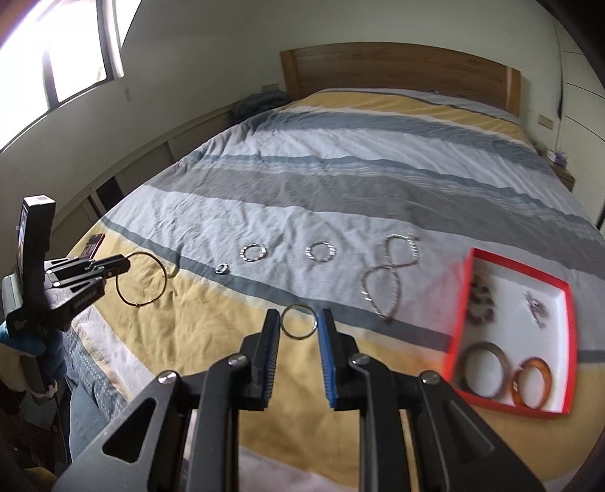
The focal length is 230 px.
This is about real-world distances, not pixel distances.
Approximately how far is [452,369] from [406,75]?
174.6 centimetres

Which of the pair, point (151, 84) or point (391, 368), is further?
point (151, 84)

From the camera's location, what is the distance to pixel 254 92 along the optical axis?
170.5 centimetres

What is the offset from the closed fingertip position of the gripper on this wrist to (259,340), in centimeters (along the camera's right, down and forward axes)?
(-1.8, -0.1, -3.8)

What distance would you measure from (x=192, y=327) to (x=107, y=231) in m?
0.506

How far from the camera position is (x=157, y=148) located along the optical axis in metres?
1.209

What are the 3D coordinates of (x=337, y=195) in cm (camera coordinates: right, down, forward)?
(7.5, -11.8, 44.9)

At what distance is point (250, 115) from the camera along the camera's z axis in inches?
62.28

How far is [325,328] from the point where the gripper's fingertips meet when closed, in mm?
30

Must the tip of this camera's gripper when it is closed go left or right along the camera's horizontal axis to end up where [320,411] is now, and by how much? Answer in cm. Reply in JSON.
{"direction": "right", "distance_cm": 2.0}

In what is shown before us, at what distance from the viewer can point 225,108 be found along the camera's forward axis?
5.225 feet

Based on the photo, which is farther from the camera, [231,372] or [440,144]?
[440,144]

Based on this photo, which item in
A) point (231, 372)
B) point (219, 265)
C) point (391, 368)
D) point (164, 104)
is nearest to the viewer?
point (231, 372)

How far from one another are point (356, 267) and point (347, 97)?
128.2cm

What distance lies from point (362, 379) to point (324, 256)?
272 mm

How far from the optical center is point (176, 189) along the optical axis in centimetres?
61.0

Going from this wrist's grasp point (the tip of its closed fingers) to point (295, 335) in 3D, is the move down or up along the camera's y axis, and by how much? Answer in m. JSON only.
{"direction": "down", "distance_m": 0.055}

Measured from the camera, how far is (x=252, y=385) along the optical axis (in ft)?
0.224

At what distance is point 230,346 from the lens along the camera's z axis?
0.254m

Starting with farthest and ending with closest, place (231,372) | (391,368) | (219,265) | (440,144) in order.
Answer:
(440,144)
(219,265)
(391,368)
(231,372)

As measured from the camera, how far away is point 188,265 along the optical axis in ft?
1.227

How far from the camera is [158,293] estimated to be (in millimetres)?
335

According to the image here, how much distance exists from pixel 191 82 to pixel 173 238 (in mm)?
1534

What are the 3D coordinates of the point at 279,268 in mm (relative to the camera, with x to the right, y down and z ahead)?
(-29, 20, 337)

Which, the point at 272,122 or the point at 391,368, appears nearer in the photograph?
the point at 391,368

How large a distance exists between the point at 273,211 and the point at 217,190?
0.215 meters

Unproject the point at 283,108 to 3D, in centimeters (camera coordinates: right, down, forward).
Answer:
(-9.9, -93.9, 127.9)
